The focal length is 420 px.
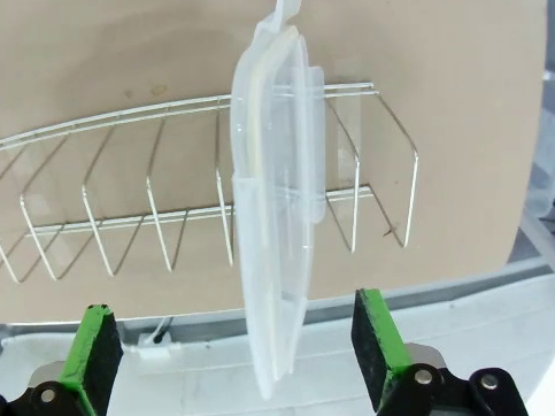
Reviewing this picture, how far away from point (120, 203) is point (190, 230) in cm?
6.3

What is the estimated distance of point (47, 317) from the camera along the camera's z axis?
39.3 cm

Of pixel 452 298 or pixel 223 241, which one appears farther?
pixel 452 298

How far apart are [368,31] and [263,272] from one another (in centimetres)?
19.1

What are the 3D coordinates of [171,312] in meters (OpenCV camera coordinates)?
(-0.102, 0.101, 0.389)

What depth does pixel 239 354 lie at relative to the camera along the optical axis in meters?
1.62

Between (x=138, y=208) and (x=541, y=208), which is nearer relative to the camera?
(x=138, y=208)

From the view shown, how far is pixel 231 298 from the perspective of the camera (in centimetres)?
38.1

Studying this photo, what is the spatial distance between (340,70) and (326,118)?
3.7 centimetres

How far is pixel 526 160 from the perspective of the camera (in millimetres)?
324

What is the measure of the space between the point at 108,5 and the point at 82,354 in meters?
0.24

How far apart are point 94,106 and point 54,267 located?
0.555ft

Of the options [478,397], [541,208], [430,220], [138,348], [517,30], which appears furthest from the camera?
[138,348]

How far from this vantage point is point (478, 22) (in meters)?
0.26

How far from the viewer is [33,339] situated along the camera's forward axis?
163.6 cm

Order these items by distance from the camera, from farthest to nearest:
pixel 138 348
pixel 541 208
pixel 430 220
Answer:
pixel 138 348
pixel 541 208
pixel 430 220

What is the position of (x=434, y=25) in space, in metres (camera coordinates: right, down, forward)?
(0.113, -0.129, 0.264)

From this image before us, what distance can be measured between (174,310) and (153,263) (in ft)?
0.20

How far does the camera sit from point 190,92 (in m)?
0.28

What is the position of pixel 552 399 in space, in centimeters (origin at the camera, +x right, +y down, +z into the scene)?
(54.3, 36.6, 63.1)

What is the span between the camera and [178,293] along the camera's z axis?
1.236 feet

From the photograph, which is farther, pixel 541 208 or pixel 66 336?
pixel 66 336

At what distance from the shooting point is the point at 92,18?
25.3 centimetres
